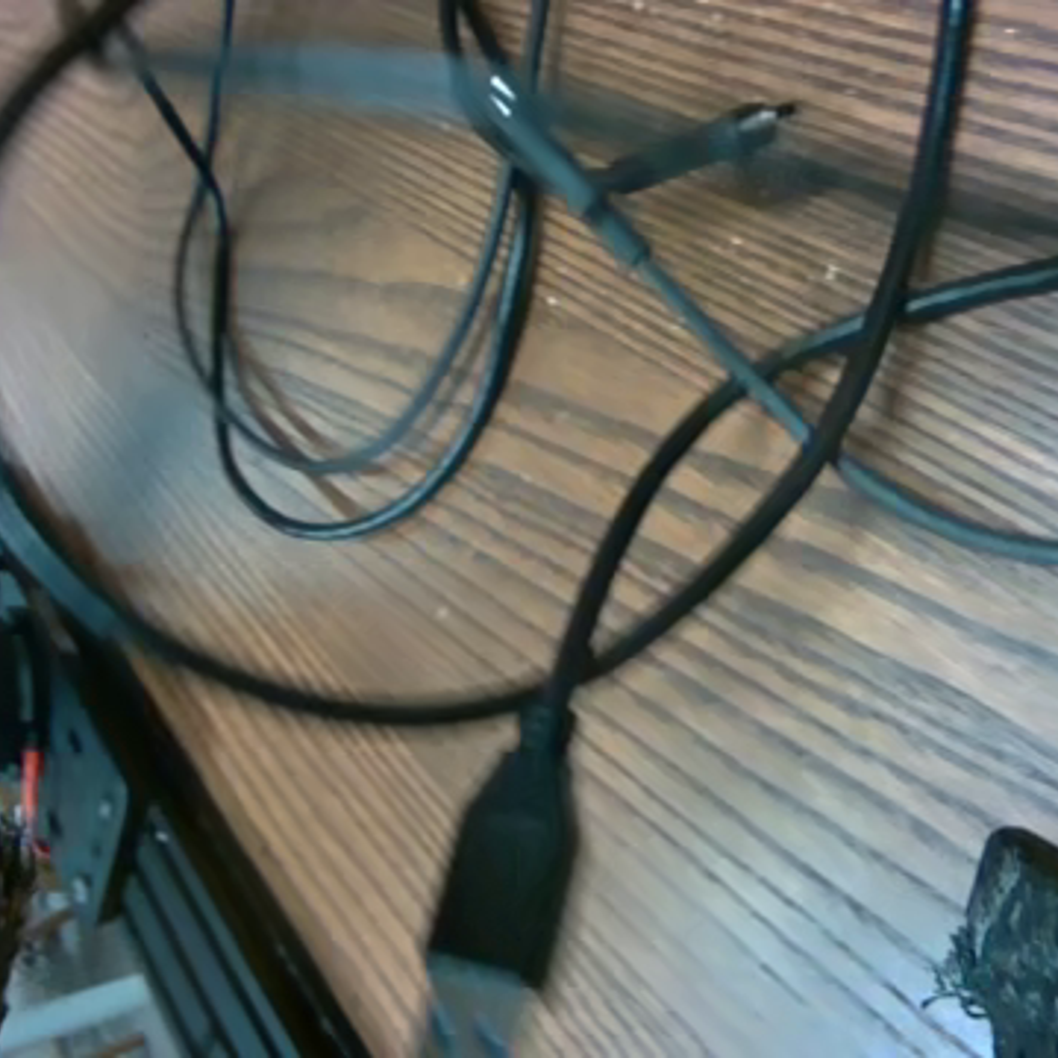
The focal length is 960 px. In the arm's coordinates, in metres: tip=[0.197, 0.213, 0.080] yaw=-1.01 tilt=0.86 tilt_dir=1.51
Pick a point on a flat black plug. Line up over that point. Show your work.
Flat black plug: pixel (506, 853)
Going straight down, the gripper lands at: (890, 741)
Error right in the picture: about -0.093 m
Error up in the picture: about -0.041 m
Picture right, in the arm's axes = (cos(yaw), sin(yaw)) = (cos(-1.01), sin(-1.01)) = (0.532, -0.847)
Picture up, in the arm's axes = (-sin(yaw), cos(yaw)) = (0.847, 0.532)
Move = error right * picture right + error up * picture up = -0.093 * (0.532, -0.847) + (-0.041) * (0.847, 0.532) = (-0.084, 0.057) m
Target = tip + move = (0.197, 0.213) + (-0.084, 0.057) = (0.113, 0.270) m
Length of the move = sqrt((-0.084)^2 + 0.057^2) = 0.102 m
Lined up already (within 0.02 m)? 0.102 >= 0.02, so no
